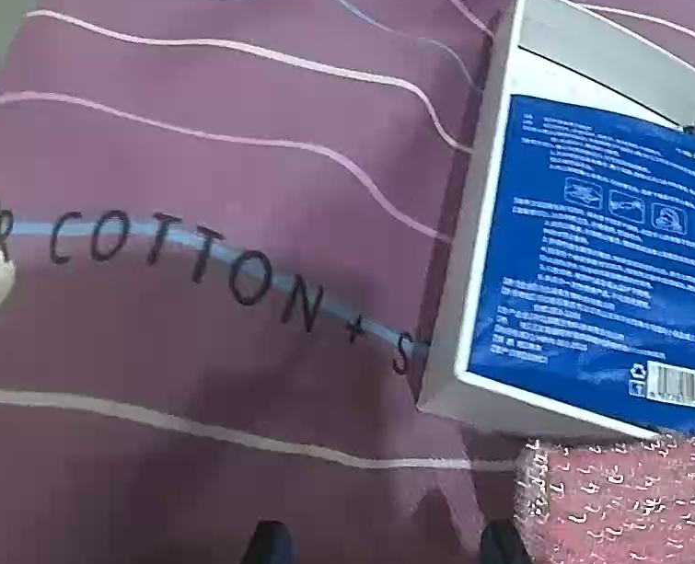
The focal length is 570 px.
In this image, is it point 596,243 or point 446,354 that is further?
point 596,243

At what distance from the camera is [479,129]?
20.0cm

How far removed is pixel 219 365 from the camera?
13.4 centimetres

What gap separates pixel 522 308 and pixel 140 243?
10.9cm

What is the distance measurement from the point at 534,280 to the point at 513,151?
0.052m

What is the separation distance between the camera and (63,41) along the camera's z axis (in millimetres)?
161

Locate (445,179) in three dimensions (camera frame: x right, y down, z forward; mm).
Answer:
(34, -37, 199)

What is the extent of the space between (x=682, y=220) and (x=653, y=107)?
111 mm

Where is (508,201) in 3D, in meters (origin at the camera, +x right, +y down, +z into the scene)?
(0.052, -0.028, 0.181)

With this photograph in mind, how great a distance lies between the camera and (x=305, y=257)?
0.154 metres

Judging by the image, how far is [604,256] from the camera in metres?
0.170

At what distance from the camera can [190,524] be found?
0.120m

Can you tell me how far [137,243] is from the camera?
0.434 ft

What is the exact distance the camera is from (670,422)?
0.471ft

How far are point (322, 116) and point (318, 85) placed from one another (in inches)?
0.54

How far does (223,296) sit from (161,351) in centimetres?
2.0

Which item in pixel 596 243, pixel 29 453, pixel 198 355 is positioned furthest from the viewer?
pixel 596 243

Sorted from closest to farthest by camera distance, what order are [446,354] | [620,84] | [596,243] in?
1. [446,354]
2. [596,243]
3. [620,84]

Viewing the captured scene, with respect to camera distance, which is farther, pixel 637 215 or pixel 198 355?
pixel 637 215

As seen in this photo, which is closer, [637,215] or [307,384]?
[307,384]

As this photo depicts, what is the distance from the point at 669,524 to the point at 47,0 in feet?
0.849

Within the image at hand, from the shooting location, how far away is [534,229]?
0.578 feet

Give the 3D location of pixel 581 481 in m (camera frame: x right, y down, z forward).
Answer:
(0.055, 0.045, 0.119)
